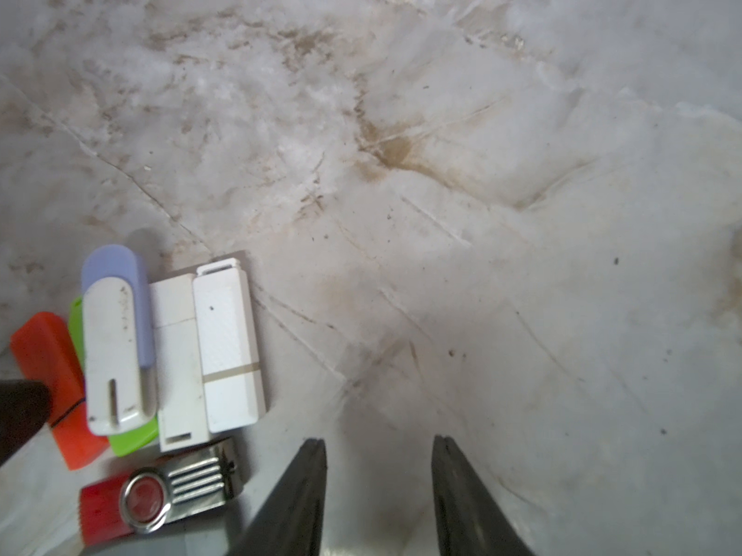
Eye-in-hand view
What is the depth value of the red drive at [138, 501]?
10.2 cm

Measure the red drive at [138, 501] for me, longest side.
5.3 cm

